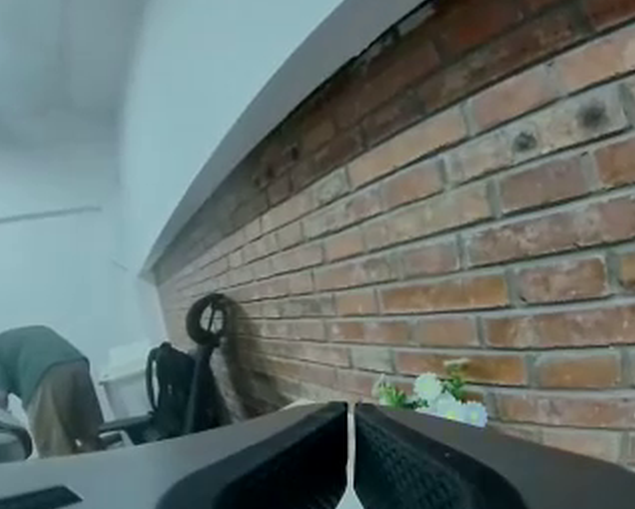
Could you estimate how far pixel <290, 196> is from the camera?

approximately 712mm

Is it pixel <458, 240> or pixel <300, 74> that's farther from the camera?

pixel <300, 74>

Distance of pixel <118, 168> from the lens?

approximately 2711mm

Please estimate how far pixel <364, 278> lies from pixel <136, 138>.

approximately 1738mm

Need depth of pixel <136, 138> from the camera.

approximately 1626mm

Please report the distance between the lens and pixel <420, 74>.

approximately 396mm

